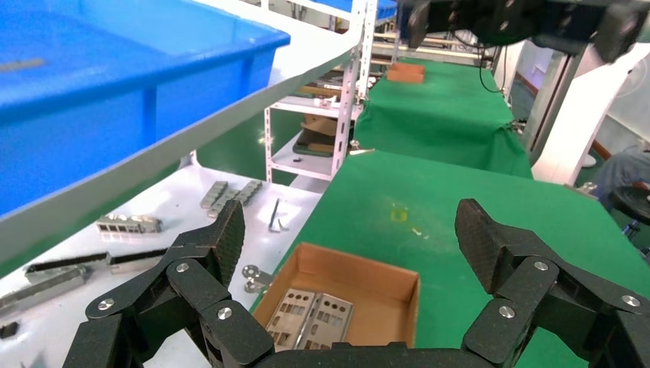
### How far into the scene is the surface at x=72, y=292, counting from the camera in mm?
599 mm.

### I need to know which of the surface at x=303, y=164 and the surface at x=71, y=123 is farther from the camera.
The surface at x=303, y=164.

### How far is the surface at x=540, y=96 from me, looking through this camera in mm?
1734 mm.

